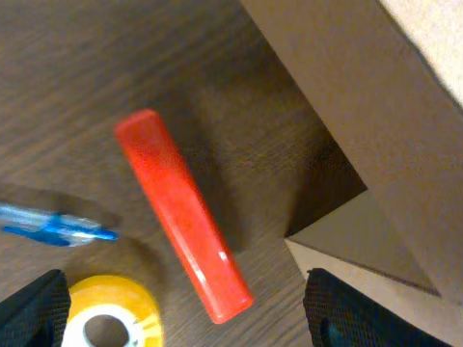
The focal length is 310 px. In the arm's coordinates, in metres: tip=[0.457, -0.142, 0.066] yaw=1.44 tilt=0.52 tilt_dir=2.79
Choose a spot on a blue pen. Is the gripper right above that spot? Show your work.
Blue pen: pixel (56, 229)
Spot straight below the gripper: (177, 256)
Error right in the image ≈ -0.057 m
Error up in the image ≈ 0.010 m
Image right, in the arm's axes = (cos(yaw), sin(yaw)) = (cos(1.44), sin(1.44)) = (0.130, 0.991)
Image up, in the arm's axes = (-sin(yaw), cos(yaw)) = (-0.991, 0.130)
Move = error right * image right + error up * image up = -0.057 * (0.130, 0.991) + 0.010 * (-0.991, 0.130) = (-0.017, -0.055) m
Target = tip + move = (0.457, -0.142) + (-0.017, -0.055) = (0.440, -0.197) m
Distance to move = sqrt((-0.017)^2 + (-0.055)^2) = 0.058 m
Lined up (within 0.02 m)? 0.058 >= 0.02, so no
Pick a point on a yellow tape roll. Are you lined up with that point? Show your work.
Yellow tape roll: pixel (109, 295)
Spot straight below the gripper: (177, 256)
Error right in the image ≈ -0.030 m
Error up in the image ≈ -0.020 m
Image right, in the arm's axes = (cos(yaw), sin(yaw)) = (cos(1.44), sin(1.44)) = (0.130, 0.991)
Image up, in the arm's axes = (-sin(yaw), cos(yaw)) = (-0.991, 0.130)
Move = error right * image right + error up * image up = -0.030 * (0.130, 0.991) + (-0.020) * (-0.991, 0.130) = (0.016, -0.032) m
Target = tip + move = (0.457, -0.142) + (0.016, -0.032) = (0.473, -0.174) m
Distance to move = sqrt(0.016^2 + (-0.032)^2) = 0.036 m
Lined up (within 0.02 m)? 0.036 >= 0.02, so no
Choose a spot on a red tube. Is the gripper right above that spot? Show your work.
Red tube: pixel (148, 145)
Spot straight below the gripper: (177, 256)
Error right in the image ≈ -0.012 m
Error up in the image ≈ 0.048 m
Image right, in the arm's axes = (cos(yaw), sin(yaw)) = (cos(1.44), sin(1.44)) = (0.130, 0.991)
Image up, in the arm's axes = (-sin(yaw), cos(yaw)) = (-0.991, 0.130)
Move = error right * image right + error up * image up = -0.012 * (0.130, 0.991) + 0.048 * (-0.991, 0.130) = (-0.049, -0.006) m
Target = tip + move = (0.457, -0.142) + (-0.049, -0.006) = (0.408, -0.148) m
Distance to move = sqrt((-0.049)^2 + (-0.006)^2) = 0.049 m
Lined up (within 0.02 m)? 0.049 >= 0.02, so no
